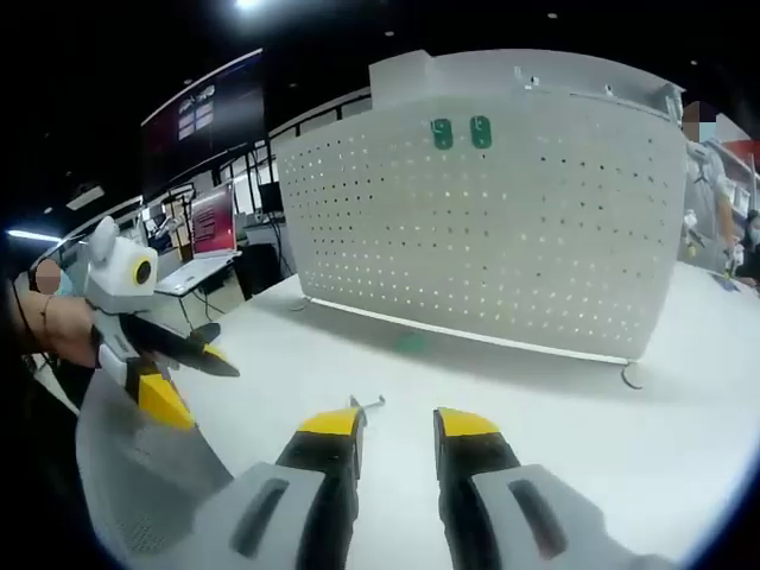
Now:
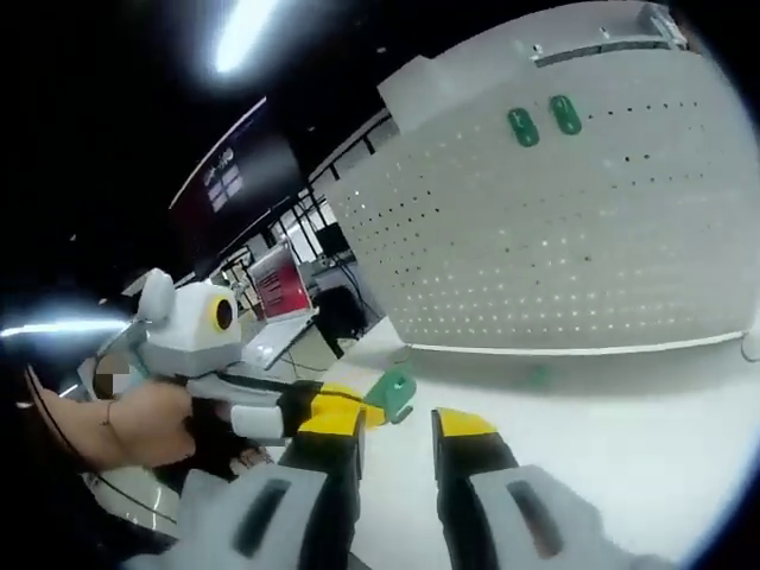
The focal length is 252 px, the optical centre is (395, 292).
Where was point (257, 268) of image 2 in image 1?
[196, 207]
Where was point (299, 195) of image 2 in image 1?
[256, 144]
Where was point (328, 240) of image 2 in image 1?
[268, 196]
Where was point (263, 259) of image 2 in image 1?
[204, 200]
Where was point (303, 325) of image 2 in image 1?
[223, 264]
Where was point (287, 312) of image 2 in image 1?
[213, 250]
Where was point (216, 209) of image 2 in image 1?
[181, 138]
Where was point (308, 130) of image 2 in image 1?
[289, 85]
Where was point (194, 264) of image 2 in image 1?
[143, 188]
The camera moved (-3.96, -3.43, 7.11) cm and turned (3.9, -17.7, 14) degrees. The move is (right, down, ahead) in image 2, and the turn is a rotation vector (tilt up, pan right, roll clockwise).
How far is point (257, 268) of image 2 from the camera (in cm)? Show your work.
Same point in image 1: (196, 207)
Lens distortion: too large to triangulate
Depth ≈ 86.7 cm
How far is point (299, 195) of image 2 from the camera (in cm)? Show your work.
Same point in image 1: (256, 144)
Lens distortion: too large to triangulate
Depth ≈ 58.6 cm
